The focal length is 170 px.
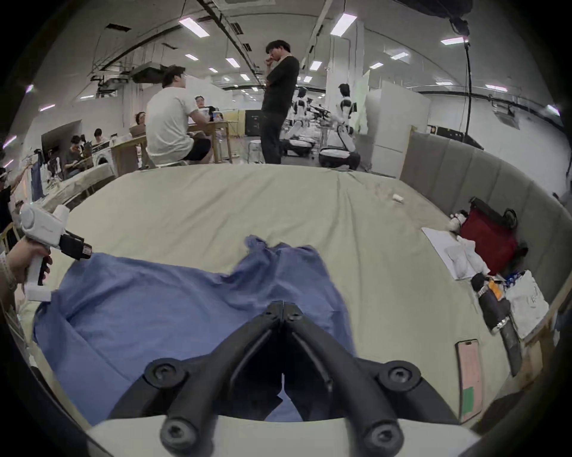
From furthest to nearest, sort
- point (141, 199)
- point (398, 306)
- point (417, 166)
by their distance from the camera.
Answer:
point (417, 166)
point (141, 199)
point (398, 306)

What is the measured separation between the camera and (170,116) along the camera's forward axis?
2.989 feet

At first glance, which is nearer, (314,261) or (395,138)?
(314,261)

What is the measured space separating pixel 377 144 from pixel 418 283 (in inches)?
116.49

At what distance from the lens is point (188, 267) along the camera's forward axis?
27.3 cm

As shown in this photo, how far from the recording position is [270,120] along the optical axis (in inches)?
54.83

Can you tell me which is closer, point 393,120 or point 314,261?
point 314,261

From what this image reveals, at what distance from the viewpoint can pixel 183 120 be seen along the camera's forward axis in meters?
1.007

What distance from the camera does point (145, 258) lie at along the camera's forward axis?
27.3 cm

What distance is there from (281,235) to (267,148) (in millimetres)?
1433

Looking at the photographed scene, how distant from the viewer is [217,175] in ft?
2.312

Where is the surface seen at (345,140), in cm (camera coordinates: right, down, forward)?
(100.1, -148.4, 250.5)

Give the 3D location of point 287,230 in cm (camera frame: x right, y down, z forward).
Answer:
(0.2, 0.3, 39.2)

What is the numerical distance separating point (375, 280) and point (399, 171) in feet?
3.244

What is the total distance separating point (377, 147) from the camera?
2444 mm

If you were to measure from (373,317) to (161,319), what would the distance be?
1.046 feet

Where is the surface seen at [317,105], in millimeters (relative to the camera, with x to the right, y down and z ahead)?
(477, -1874, 2116)

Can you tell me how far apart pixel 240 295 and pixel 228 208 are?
291mm

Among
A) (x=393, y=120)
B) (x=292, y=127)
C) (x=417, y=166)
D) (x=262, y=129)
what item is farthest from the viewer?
(x=292, y=127)

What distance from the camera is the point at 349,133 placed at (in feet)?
8.043

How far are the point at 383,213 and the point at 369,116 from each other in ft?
10.572

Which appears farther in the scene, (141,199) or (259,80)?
(259,80)

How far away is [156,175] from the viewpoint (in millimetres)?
762
